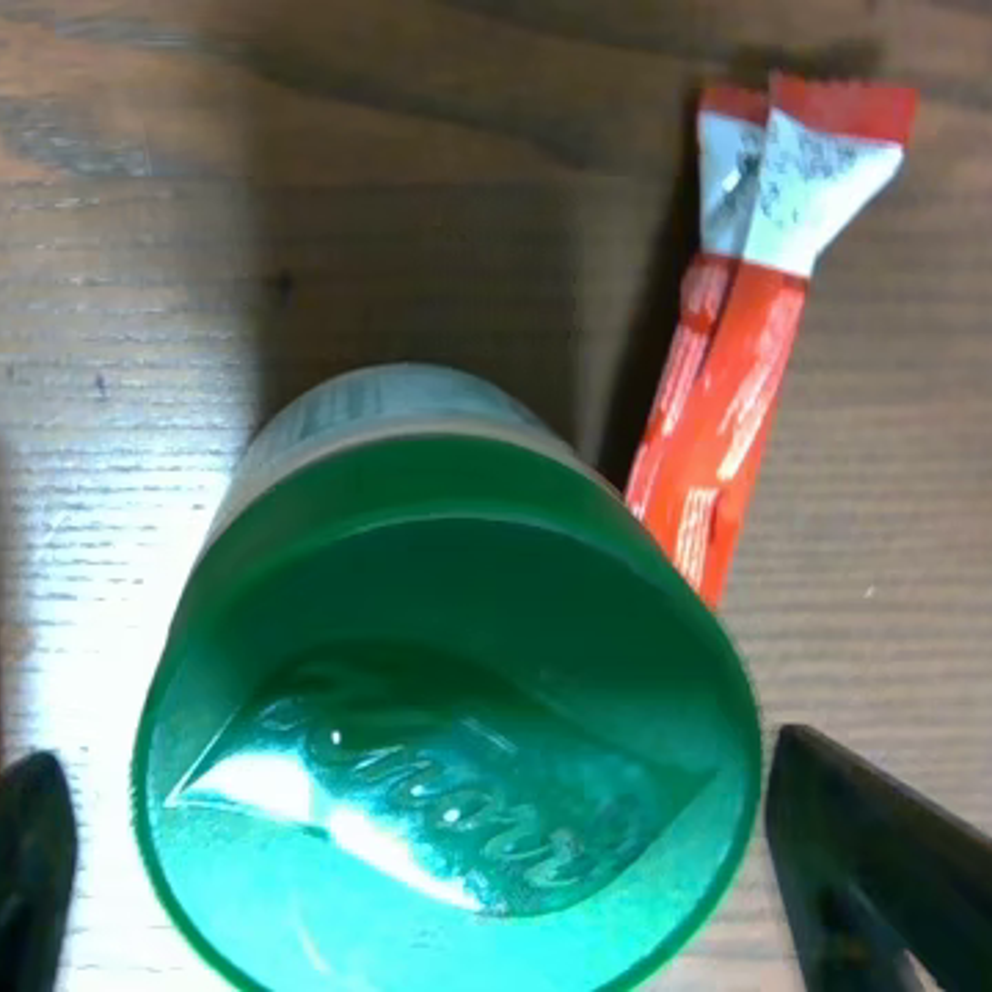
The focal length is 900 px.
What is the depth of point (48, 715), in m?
0.180
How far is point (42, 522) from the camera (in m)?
0.169
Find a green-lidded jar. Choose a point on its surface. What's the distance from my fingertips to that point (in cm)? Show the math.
Where the fingertips would meet: pixel (397, 820), depth ≈ 9.5 cm
Green-lidded jar: pixel (447, 761), depth ≈ 9.0 cm
Ahead = object depth - fingertip depth = 9.0 - 9.5 = -0.5 cm
Right of the fingertips ≈ 0.5 cm
Down from the fingertips ≈ -0.8 cm
Distance = sqrt(ahead^2 + right^2 + down^2) = sqrt((-0.5)^2 + 0.5^2 + (-0.8)^2) = 1.1 cm
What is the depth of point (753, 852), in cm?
19.8
